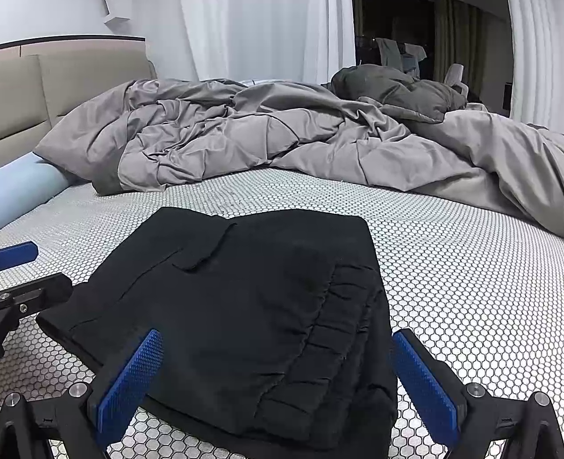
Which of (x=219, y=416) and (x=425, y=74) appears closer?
(x=219, y=416)

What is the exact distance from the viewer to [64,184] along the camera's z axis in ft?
2.33

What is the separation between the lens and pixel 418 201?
0.50m

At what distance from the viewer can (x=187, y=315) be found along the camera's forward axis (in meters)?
0.21

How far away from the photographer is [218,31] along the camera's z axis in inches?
67.71

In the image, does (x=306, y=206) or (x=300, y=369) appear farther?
(x=306, y=206)

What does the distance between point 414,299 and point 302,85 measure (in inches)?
27.59

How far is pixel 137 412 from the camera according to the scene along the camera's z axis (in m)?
0.14

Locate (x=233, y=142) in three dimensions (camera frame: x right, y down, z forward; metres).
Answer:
(-0.121, -0.221, 0.668)

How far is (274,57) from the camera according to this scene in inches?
72.84

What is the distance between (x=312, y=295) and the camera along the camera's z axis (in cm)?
22.4

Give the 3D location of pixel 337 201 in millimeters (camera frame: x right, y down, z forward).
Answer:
(100, -51, 487)

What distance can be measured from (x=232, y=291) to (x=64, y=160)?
2.823ft

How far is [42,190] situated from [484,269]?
1090mm

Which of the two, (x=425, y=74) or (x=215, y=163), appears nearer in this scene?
(x=215, y=163)

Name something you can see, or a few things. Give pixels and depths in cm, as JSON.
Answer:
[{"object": "elastic waistband", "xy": [335, 335], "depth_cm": 18.5}]

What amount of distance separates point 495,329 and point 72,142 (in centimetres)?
111.3

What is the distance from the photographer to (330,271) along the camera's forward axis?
0.812 ft
